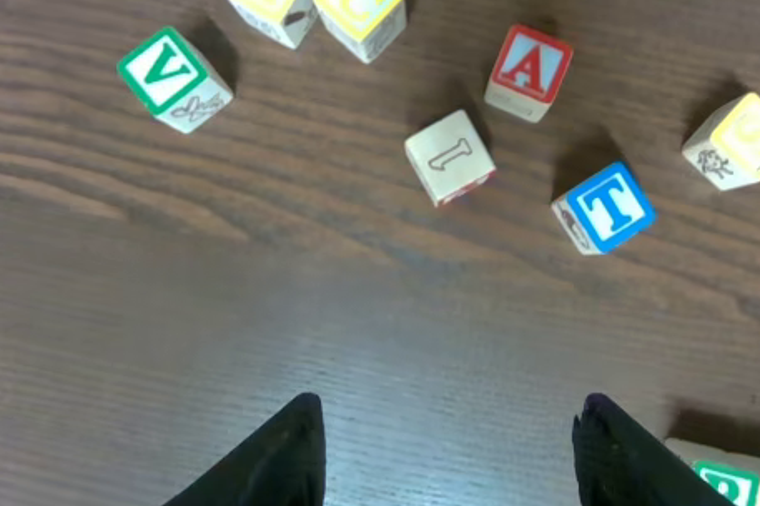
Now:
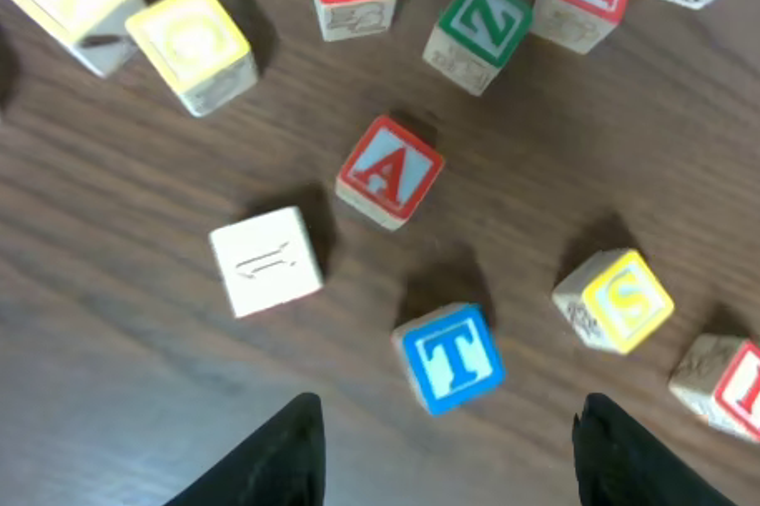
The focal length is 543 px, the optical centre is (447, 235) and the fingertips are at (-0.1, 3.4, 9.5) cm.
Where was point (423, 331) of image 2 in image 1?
[581, 190]
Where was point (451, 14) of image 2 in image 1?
out of view
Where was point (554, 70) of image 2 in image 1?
out of view
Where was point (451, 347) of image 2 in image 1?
[606, 197]
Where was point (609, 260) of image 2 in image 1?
[731, 106]
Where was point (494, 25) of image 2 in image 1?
out of view
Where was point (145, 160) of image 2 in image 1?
[337, 105]
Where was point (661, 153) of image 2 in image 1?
out of view
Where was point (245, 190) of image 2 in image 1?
[413, 114]
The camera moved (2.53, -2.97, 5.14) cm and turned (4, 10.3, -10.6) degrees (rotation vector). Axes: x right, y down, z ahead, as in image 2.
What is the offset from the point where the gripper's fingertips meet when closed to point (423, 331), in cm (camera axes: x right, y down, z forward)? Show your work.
Same point in image 1: (581, 190)
Lens distortion: small
With the camera's turn undone = (581, 190) rotated by (-4, -10.3, 10.6) degrees = (483, 244)
Disparity in y = 244 - 331 = -87 px
Pixels from centre = 244 - 235 = 9 px
Depth = (focal length * move down - pixels from centre * move ahead) / disparity = (543 * (-2.97) - 9 * 5.14) / (-87) = (-1612.71 - 46.26) / (-87) = -1658.97 / (-87) = 19.1 cm
Right of the camera = (x - centre x) * depth / focal length = (423 - 447) * 19.1 / 543 = -0.8 cm
Down from the camera = (y - centre y) * depth / focal length = (331 - 235) * 19.1 / 543 = 3.4 cm
Offset = (right, down, depth) - fingertips = (-0.8, 3.4, 19.1) - (-0.1, 3.4, 9.5) = (-0.7, 0.0, 9.6) cm
Between the fingers? no
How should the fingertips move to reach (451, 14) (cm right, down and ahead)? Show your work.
Same point in image 1: out of view, so can't triangulate
Estimated depth ≈ 20.2 cm
Right of the camera = (x - centre x) * depth / focal length = (451 - 447) * 20.2 / 543 = 0.1 cm
Down from the camera = (y - centre y) * depth / focal length = (14 - 235) * 20.2 / 543 = -8.2 cm
Offset = (right, down, depth) - fingertips = (0.1, -8.2, 20.2) - (-0.1, 3.4, 9.5) = (0.2, -11.6, 10.7) cm
Between the fingers? no
